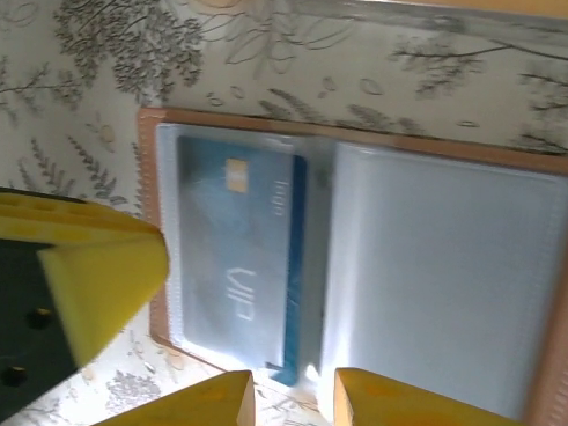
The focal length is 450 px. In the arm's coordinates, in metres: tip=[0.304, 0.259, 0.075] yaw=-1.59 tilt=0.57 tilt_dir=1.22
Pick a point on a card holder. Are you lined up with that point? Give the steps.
Card holder: at (464, 285)
Where the gripper would land: (380, 298)
Error right in the image ≈ 0.023 m
Error up in the image ≈ 0.008 m
Image right, in the arm's axes = (cos(yaw), sin(yaw)) = (cos(-1.59), sin(-1.59)) = (-0.019, -1.000)
Image up, in the arm's axes = (-sin(yaw), cos(yaw)) = (1.000, -0.019)
Move = error right × image right + error up × image up = 0.023 × (-0.019, -1.000) + 0.008 × (1.000, -0.019) = (0.008, -0.023) m
New position = tip + move = (0.304, 0.259) + (0.008, -0.023) = (0.312, 0.236) m
Distance to move = √(0.008² + (-0.023)²) = 0.024 m
Lined up (within 0.02 m)? 0.024 ≥ 0.02, so no
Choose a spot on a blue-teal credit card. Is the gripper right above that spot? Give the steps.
Blue-teal credit card: at (241, 192)
Where the gripper would land: (380, 298)
Error right in the image ≈ -0.050 m
Error up in the image ≈ 0.028 m
Image right, in the arm's axes = (cos(yaw), sin(yaw)) = (cos(-1.59), sin(-1.59)) = (-0.019, -1.000)
Image up, in the arm's axes = (-sin(yaw), cos(yaw)) = (1.000, -0.019)
Move = error right × image right + error up × image up = -0.050 × (-0.019, -1.000) + 0.028 × (1.000, -0.019) = (0.029, 0.049) m
New position = tip + move = (0.304, 0.259) + (0.029, 0.049) = (0.333, 0.308) m
Distance to move = √(0.029² + 0.049²) = 0.057 m
Lined up (within 0.02 m)? 0.057 ≥ 0.02, so no
